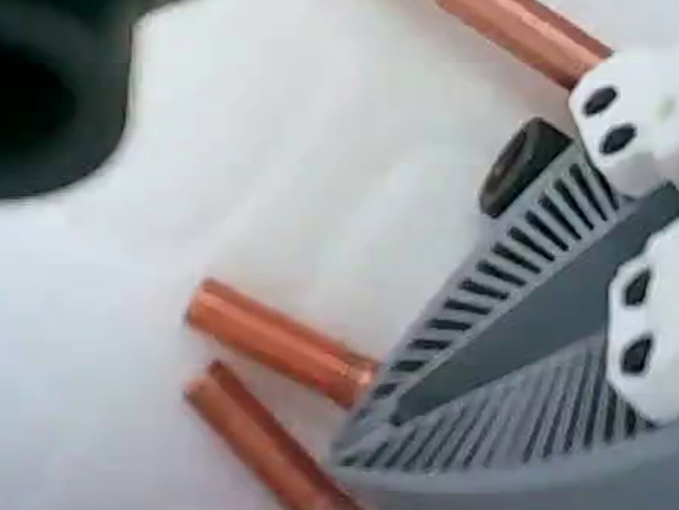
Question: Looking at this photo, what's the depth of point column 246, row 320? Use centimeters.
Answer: Around 25.3 centimetres.

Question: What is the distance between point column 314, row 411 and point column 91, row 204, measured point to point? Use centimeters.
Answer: Around 10.9 centimetres.

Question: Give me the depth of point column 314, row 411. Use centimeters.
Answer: Around 26.0 centimetres.

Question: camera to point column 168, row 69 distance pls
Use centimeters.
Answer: Around 25.7 centimetres.

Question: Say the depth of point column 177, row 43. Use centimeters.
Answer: Around 25.7 centimetres.

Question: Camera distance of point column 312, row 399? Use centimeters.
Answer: Around 26.0 centimetres.

